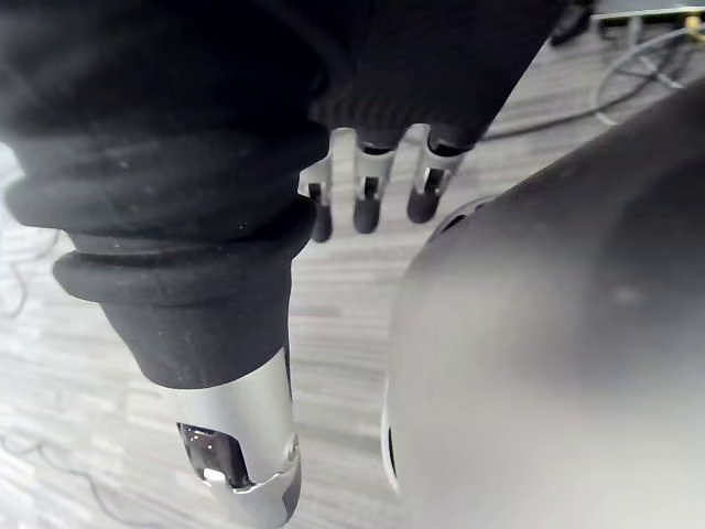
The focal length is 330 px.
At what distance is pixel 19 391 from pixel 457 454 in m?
1.78

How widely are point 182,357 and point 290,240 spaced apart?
3.1cm

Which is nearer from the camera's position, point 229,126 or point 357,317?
point 229,126

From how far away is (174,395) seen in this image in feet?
0.23

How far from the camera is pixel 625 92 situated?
55.4 cm

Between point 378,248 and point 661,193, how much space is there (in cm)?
63.2

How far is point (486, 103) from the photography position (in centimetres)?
9.6

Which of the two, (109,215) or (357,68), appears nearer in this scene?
(109,215)

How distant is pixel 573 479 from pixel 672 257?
0.06 meters

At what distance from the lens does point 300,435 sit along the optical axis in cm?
72.3

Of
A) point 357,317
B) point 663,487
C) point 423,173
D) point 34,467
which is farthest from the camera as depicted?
point 34,467

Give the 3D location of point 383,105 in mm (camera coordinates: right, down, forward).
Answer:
(11, -48, 94)

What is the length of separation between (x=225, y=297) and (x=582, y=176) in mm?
104

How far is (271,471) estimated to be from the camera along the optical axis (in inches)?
3.43

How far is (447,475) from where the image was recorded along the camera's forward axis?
11.3 centimetres

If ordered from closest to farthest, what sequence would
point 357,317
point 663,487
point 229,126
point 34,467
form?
point 229,126 < point 663,487 < point 357,317 < point 34,467

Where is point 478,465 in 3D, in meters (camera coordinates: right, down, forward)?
(0.042, 0.059, 0.105)

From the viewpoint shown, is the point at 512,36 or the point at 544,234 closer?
the point at 512,36

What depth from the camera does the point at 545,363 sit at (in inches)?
3.65

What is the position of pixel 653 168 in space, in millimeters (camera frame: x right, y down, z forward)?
(78, -28, 83)

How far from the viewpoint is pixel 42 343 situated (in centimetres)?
123.6

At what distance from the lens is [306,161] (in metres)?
0.06

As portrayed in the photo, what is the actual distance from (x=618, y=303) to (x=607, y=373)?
0.68 inches
